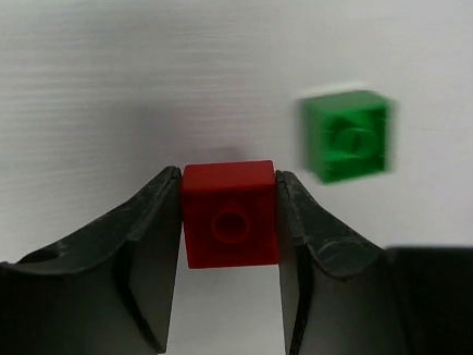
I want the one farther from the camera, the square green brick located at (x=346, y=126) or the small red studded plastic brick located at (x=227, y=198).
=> The square green brick
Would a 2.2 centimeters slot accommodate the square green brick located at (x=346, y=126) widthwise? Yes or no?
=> No
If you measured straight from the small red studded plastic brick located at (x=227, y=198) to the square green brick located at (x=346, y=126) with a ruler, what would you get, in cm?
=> Roughly 6.2 centimeters
